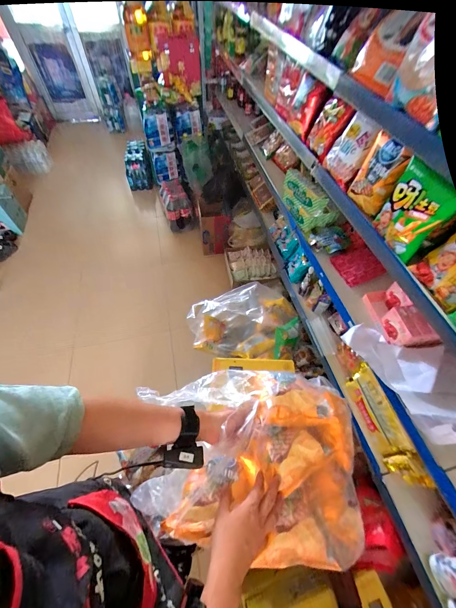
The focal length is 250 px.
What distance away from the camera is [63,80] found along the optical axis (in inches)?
54.55

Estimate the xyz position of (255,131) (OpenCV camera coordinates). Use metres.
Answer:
(0.206, -1.281, 1.876)

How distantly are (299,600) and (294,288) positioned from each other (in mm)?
1101

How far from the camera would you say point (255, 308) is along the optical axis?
1.13m

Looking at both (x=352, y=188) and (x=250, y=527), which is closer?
(x=250, y=527)

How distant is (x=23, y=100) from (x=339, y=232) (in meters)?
2.07

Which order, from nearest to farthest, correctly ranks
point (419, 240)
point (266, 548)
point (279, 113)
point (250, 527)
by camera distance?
point (250, 527) < point (266, 548) < point (419, 240) < point (279, 113)

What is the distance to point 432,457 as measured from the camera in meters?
0.62

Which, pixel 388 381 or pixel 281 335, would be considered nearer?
pixel 388 381

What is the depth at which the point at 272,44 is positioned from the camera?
1373 millimetres

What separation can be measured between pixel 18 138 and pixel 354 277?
2.27m

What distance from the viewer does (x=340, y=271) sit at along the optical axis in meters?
1.00

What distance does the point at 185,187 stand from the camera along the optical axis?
2059mm

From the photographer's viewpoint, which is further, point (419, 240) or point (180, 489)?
point (419, 240)

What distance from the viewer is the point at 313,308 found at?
45.71 inches

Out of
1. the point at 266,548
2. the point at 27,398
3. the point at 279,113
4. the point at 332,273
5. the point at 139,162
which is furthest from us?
the point at 139,162

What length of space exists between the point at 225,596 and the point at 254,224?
1888 mm

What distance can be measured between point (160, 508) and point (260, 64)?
9.582ft

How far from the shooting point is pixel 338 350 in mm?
1069

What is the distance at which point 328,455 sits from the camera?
52.2 cm

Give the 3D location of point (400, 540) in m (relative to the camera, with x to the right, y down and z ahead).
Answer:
(0.541, 0.740, 0.791)

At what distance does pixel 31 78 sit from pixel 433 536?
2.65 metres

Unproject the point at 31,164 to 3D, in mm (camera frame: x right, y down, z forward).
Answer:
(-1393, -993, 1796)
